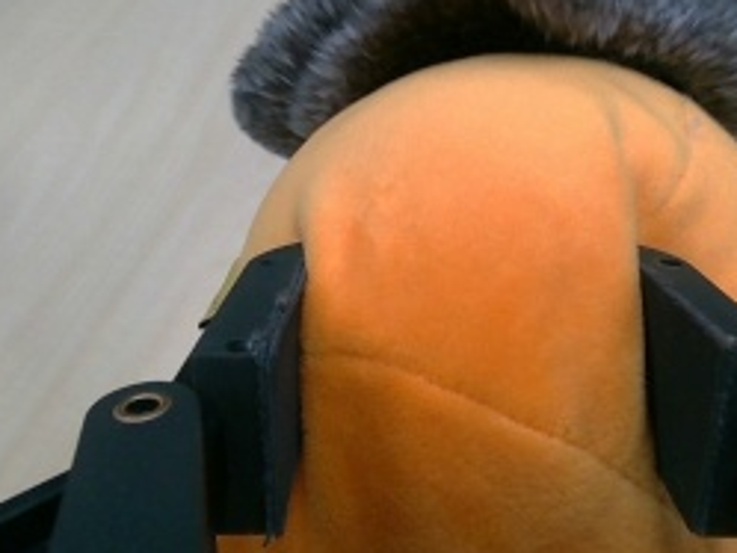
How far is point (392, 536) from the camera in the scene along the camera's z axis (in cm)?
8.4

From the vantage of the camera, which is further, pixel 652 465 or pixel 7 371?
pixel 7 371

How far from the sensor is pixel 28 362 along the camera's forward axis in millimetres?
240

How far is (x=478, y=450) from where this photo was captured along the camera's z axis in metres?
0.08

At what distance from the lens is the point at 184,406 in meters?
0.07

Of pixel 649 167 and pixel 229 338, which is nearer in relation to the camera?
pixel 229 338

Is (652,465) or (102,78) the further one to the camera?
(102,78)

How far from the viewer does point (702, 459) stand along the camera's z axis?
71mm

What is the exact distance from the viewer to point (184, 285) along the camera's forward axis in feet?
0.80

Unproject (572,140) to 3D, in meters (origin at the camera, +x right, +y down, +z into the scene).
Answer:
(0.030, -0.020, 0.092)

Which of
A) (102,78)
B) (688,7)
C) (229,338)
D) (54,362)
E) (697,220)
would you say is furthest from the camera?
(102,78)

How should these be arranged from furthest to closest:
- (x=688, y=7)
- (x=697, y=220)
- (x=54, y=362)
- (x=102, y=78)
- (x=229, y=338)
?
(x=102, y=78) → (x=54, y=362) → (x=688, y=7) → (x=697, y=220) → (x=229, y=338)

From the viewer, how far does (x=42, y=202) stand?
29.7 centimetres

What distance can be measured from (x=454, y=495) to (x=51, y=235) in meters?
0.25

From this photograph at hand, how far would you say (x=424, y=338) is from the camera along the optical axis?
0.279 ft

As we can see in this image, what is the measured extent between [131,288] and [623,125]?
20.3 cm

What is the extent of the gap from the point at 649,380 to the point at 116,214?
247mm

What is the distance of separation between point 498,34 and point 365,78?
2.8 cm

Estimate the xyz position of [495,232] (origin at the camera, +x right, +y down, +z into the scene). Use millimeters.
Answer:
(17, -6, 87)

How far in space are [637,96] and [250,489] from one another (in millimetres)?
85

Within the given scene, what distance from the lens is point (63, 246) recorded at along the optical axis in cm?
27.4

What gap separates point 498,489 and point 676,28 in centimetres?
9.3

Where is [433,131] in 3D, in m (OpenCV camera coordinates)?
(0.010, -0.021, 0.093)
